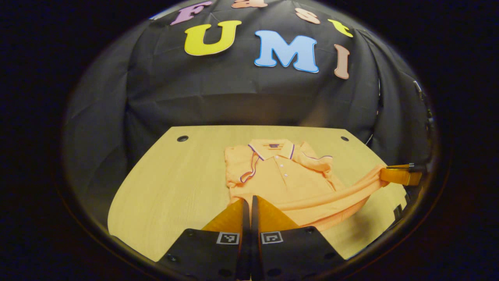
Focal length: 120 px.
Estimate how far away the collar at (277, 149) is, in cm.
44.9
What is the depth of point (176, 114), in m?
0.65
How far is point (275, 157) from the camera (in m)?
0.41
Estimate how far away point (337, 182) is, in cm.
28.8
